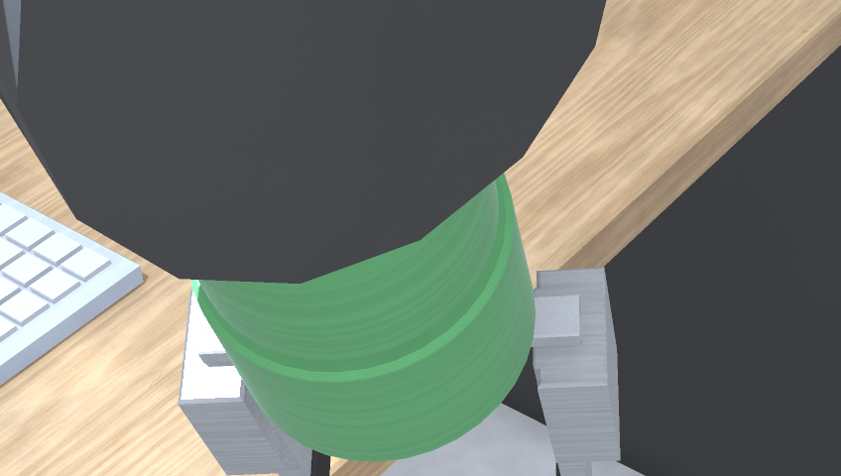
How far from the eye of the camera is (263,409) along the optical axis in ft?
1.407

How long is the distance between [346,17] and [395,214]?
41 mm

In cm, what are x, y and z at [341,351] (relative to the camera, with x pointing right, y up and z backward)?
(-1.7, -2.5, -37.7)

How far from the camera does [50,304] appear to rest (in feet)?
2.522

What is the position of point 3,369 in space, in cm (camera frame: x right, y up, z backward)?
(-18.1, -5.7, -74.3)

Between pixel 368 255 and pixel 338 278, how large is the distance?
0.203ft

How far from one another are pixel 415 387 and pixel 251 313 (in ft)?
0.149

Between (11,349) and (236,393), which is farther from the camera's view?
(11,349)

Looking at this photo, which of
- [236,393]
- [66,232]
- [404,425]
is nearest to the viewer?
[404,425]

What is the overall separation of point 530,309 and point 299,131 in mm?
169

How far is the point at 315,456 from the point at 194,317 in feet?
0.250

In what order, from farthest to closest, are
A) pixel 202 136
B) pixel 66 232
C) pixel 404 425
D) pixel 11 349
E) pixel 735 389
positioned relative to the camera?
pixel 735 389
pixel 66 232
pixel 11 349
pixel 404 425
pixel 202 136

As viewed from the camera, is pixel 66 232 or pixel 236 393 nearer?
pixel 236 393

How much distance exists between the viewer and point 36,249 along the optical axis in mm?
796

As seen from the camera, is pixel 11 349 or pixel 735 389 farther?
pixel 735 389

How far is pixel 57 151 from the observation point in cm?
24.7

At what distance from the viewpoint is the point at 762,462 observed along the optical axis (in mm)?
1512

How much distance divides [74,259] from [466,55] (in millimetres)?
542

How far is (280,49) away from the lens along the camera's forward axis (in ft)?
0.842

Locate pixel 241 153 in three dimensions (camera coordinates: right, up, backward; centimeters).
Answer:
(-2.8, 1.3, -26.4)

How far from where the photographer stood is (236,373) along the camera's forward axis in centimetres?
45.1

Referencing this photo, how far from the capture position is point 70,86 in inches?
9.55

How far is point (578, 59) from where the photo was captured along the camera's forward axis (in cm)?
28.8
